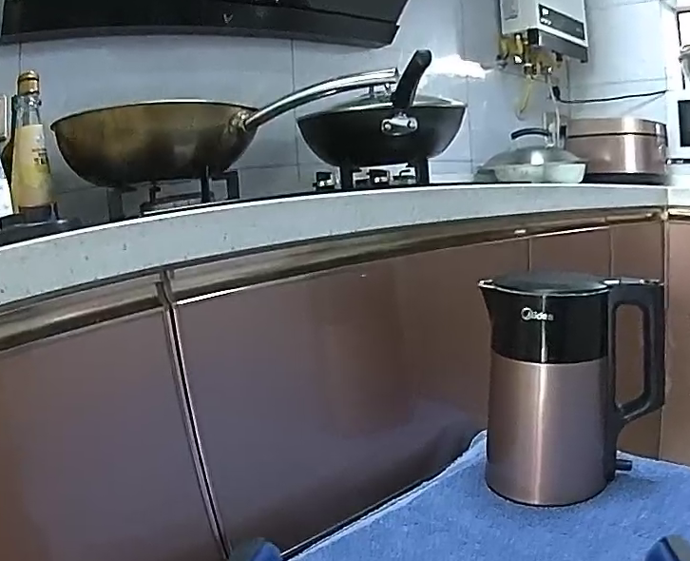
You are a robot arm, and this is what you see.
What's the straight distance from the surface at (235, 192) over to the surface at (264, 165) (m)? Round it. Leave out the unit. 0.34
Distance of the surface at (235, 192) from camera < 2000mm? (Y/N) Y.
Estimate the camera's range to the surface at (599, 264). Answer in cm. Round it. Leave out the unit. 102
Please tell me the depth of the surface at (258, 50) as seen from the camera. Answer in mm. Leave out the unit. 1193
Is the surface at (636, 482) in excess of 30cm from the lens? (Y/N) Y.
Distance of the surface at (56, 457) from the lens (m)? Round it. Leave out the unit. 0.45
